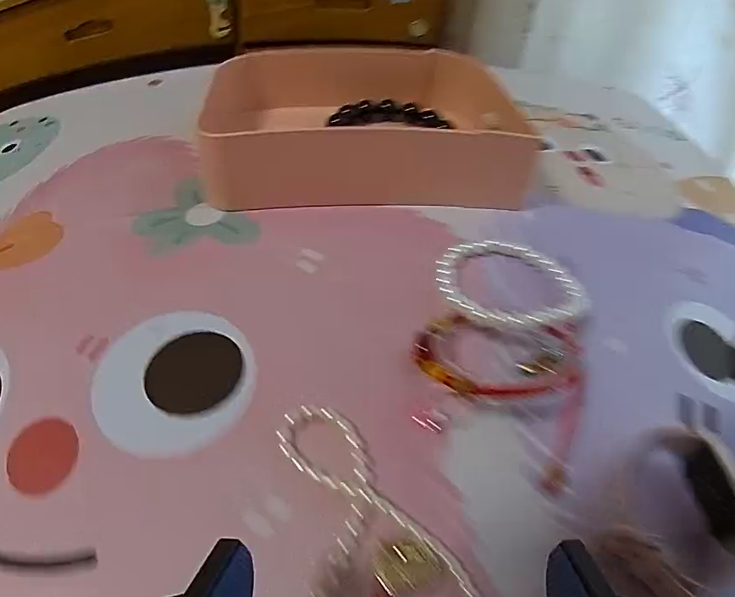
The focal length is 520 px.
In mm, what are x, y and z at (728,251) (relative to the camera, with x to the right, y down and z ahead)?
(249, -47, 303)

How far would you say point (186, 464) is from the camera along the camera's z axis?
0.170m

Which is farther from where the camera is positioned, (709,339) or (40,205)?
(40,205)

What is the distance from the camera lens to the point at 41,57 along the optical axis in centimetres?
70.9

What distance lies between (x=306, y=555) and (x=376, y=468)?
4.0 centimetres

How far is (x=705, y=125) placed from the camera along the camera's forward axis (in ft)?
1.381

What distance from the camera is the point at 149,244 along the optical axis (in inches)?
9.93

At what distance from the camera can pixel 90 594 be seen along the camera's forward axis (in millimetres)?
133

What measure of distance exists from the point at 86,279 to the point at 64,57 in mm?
754

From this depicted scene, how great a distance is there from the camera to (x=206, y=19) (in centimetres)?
75.0

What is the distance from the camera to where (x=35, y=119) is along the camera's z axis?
0.373m

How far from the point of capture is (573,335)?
0.227m

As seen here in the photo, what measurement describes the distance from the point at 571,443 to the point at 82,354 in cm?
20.7

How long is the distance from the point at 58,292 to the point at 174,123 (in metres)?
0.173

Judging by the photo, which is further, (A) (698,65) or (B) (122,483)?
(A) (698,65)

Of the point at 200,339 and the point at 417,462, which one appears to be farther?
the point at 200,339

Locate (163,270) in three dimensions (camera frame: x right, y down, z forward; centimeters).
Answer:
(-9.7, -1.7, 23.9)

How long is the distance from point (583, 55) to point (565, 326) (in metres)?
0.460

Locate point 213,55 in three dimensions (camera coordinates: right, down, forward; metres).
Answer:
(-0.259, -0.428, 0.801)

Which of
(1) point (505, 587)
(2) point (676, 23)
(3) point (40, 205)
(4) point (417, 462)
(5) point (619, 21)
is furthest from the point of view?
(5) point (619, 21)

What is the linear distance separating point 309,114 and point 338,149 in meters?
0.117

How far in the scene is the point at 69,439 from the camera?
0.173 m

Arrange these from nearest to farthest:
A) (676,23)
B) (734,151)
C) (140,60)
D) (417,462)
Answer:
(417,462) < (734,151) < (676,23) < (140,60)
